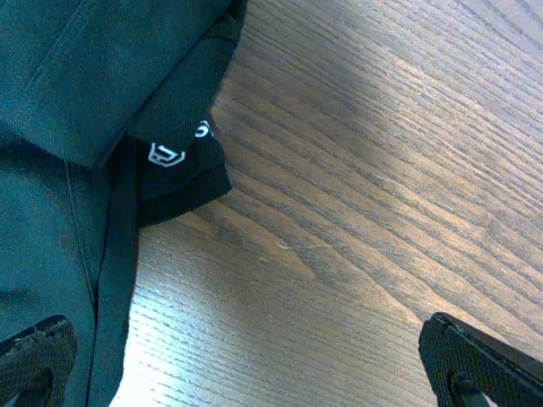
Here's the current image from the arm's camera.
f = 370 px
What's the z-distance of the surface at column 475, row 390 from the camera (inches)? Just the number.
3.1

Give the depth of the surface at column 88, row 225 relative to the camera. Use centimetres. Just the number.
15.7

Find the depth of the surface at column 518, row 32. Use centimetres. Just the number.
25.0

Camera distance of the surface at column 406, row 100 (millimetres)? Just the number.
225

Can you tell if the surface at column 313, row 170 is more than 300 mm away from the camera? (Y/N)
N.

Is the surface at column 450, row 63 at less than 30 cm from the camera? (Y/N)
Y.

